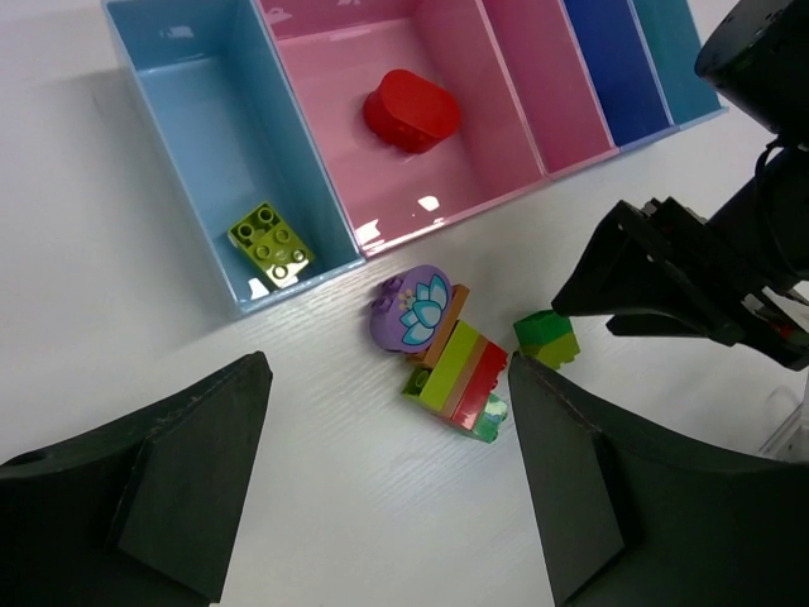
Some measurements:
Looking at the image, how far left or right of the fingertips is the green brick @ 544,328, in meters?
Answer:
Right by 0.112 m
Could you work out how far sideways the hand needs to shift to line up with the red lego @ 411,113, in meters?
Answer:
Right by 0.010 m
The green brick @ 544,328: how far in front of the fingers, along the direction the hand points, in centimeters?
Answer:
About 14.9 cm
